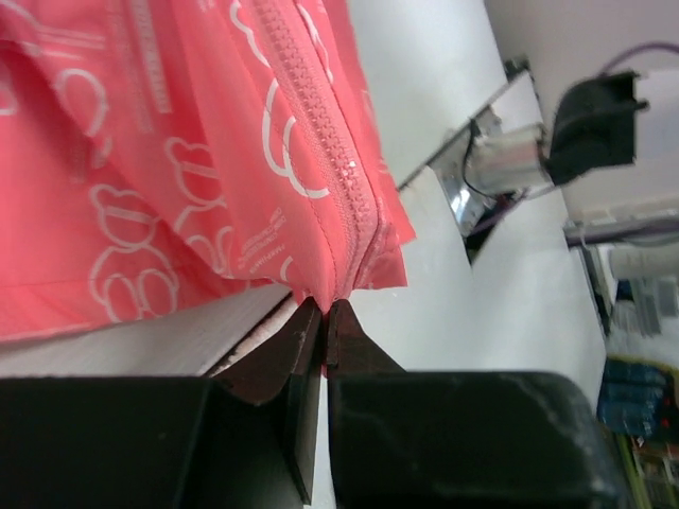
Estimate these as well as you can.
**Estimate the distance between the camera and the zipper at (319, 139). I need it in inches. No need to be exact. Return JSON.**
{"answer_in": 5}

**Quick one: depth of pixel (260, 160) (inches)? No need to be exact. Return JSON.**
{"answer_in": 5}

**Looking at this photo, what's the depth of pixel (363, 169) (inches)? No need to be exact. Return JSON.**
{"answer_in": 6}

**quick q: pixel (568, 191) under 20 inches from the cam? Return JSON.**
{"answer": false}

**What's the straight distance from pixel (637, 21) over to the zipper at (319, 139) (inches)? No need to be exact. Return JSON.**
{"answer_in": 27}

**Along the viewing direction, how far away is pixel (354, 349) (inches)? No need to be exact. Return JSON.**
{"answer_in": 4}

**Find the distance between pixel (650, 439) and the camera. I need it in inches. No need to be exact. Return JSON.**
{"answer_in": 179}

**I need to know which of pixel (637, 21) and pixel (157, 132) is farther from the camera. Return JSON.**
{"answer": "pixel (637, 21)"}

